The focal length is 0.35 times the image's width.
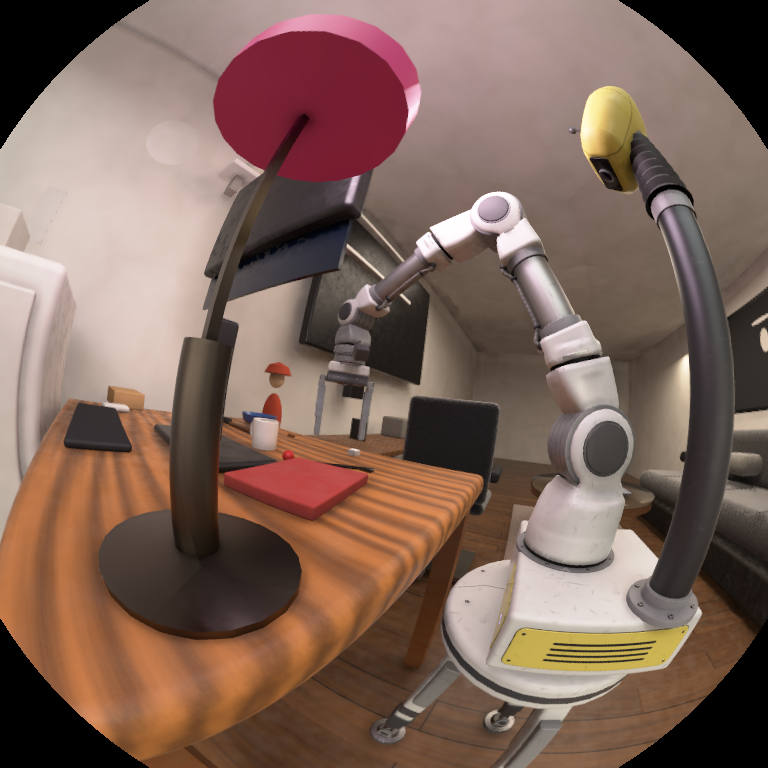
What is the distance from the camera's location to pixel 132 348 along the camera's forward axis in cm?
81.1

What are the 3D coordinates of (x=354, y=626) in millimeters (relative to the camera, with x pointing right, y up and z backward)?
(-23, -185, -148)

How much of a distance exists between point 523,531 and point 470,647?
19.5 cm

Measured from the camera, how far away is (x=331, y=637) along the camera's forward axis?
0.414ft

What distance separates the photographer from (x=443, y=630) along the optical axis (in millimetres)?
252

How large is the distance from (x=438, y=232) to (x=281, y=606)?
512mm

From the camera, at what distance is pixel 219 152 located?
92.4cm

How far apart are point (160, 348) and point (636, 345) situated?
6.785m

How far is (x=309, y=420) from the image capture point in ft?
6.100

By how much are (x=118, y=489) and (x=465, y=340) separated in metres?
6.004

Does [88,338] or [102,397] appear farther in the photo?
[102,397]

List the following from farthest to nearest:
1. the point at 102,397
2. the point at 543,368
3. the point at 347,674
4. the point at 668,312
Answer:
the point at 543,368, the point at 668,312, the point at 102,397, the point at 347,674

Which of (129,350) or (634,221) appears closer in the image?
(129,350)

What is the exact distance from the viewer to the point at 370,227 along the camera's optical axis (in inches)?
75.62

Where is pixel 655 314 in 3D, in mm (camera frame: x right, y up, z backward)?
(4052, 1037, -2490)

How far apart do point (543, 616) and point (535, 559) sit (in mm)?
112

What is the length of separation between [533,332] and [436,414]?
443.3 cm

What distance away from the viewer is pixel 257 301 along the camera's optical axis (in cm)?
139.7

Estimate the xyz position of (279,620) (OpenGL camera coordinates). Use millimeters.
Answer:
(-69, -156, -121)

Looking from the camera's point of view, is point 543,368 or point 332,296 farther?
point 543,368

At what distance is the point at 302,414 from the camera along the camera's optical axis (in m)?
1.796

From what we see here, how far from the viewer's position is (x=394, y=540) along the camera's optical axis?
0.912ft

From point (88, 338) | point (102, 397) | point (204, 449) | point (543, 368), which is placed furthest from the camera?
point (543, 368)
